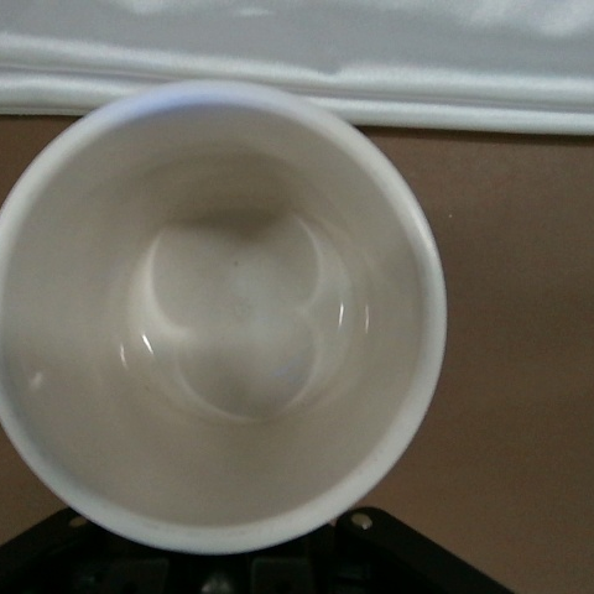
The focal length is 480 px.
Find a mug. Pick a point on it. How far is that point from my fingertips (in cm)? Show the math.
Where the fingertips would meet: at (239, 473), depth ≈ 16.4 cm
Mug: at (213, 311), depth ≈ 16.6 cm
Ahead = object depth - fingertip depth = 16.6 - 16.4 = 0.2 cm
Right of the fingertips ≈ -0.9 cm
Down from the fingertips ≈ -5.6 cm
Distance = √(ahead² + right² + down²) = √(0.2² + (-0.9)² + (-5.6)²) = 5.7 cm
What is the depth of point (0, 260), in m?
0.08
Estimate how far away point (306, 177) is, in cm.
11.6
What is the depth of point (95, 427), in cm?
10.5
